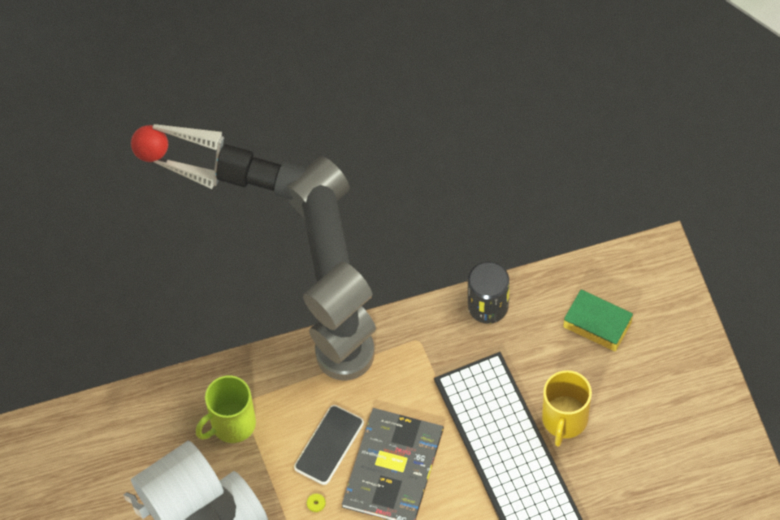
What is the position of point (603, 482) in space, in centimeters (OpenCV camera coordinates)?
(37.2, 38.8, 418.1)

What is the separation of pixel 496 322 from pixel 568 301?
13.8 centimetres

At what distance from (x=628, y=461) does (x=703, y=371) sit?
0.221 metres

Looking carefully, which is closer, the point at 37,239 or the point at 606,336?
the point at 606,336

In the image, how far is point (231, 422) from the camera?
415.2 centimetres

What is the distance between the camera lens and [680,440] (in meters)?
4.212

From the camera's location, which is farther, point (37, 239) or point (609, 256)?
point (37, 239)

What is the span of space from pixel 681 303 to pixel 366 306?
3.258 ft

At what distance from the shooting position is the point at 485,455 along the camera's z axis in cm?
419.1

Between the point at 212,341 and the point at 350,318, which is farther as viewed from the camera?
the point at 212,341

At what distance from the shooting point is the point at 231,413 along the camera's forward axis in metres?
4.255

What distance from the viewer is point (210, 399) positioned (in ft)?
13.758

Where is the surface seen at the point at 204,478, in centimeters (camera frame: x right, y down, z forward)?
(-28.3, 33.3, 364.9)

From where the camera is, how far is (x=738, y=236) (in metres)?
5.193

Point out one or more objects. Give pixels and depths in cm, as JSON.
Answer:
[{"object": "mug", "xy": [566, 405], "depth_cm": 424.5}, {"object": "phone", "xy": [328, 444], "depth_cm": 421.8}]

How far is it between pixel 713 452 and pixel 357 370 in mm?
644

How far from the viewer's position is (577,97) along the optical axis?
5.365 m

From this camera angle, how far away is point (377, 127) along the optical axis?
5344mm
